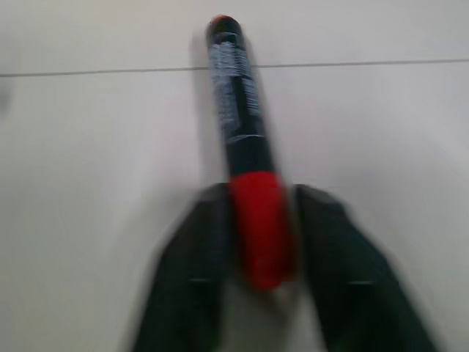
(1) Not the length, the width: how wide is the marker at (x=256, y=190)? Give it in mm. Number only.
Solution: 15
